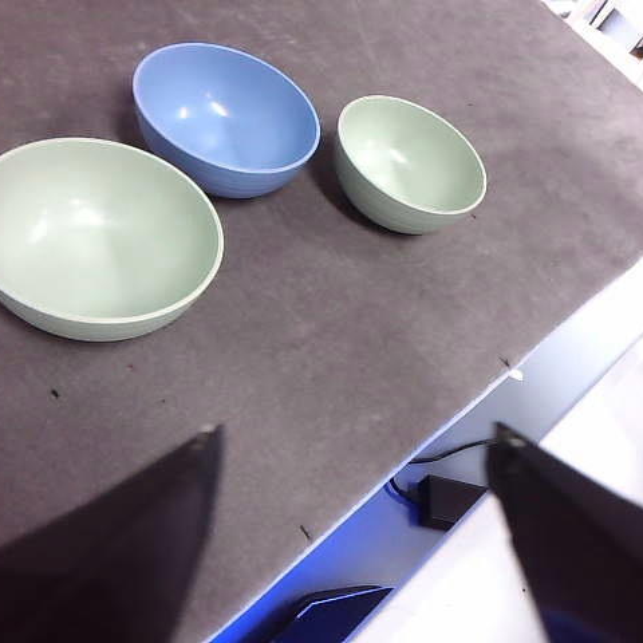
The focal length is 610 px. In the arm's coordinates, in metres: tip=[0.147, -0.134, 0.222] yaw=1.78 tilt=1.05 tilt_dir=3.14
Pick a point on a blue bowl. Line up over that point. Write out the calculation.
Blue bowl: at (225, 118)
Where the gripper would land: (200, 635)
Error right in the picture ≈ -0.041 m, after correcting for the viewing angle (in raw pixels, the point is right of the landing spot)
Error up in the picture ≈ 0.385 m
Picture right, in the arm's axes = (cos(yaw), sin(yaw)) = (cos(1.78), sin(1.78)) = (-0.208, 0.978)
Picture up, in the arm's axes = (-sin(yaw), cos(yaw)) = (-0.978, -0.208)
Move = error right · picture right + error up · picture up = -0.041 · (-0.208, 0.978) + 0.385 · (-0.978, -0.208) = (-0.368, -0.120) m
Target = tip + move = (0.147, -0.134) + (-0.368, -0.120) = (-0.221, -0.254) m
Distance to move = √((-0.368)² + (-0.120)²) = 0.387 m
Lined up already (within 0.02 m)? 0.387 ≥ 0.02, so no
